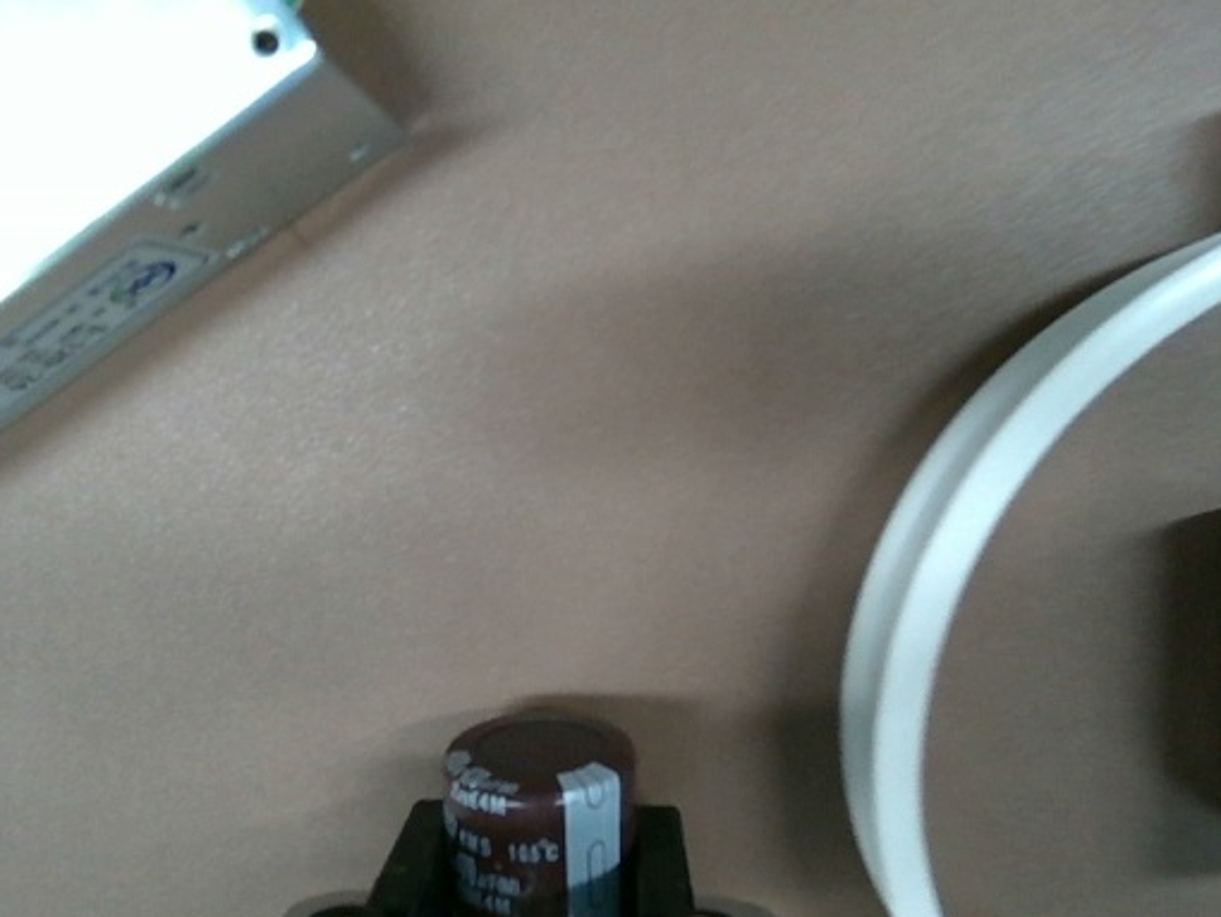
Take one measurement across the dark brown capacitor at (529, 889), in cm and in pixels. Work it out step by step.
Real size: about 2.4 cm
Edge pixels: (456, 889), (621, 889)
Apparent size = 621 - 456 = 165 px
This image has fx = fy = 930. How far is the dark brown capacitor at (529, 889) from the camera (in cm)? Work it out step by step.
Distance = focal length * real size / apparent size = 930 * 2.4 / 165 = 13.5 cm
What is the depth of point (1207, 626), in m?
0.16
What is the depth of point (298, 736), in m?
0.17
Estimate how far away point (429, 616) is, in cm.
16.4
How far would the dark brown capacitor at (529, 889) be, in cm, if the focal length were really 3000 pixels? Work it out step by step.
Distance = focal length * real size / apparent size = 3000 * 2.4 / 165 = 43.6 cm
